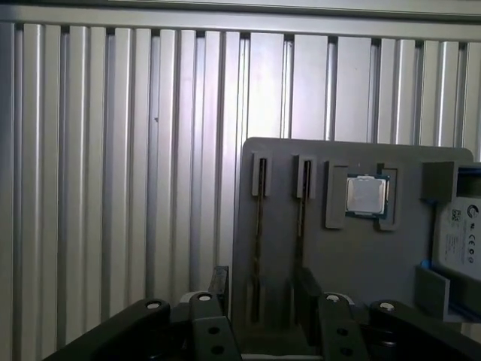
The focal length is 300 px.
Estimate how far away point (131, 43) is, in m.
0.261
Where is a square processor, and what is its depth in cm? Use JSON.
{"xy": [366, 197], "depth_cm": 25.1}
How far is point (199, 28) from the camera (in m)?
0.261
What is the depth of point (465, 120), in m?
0.267
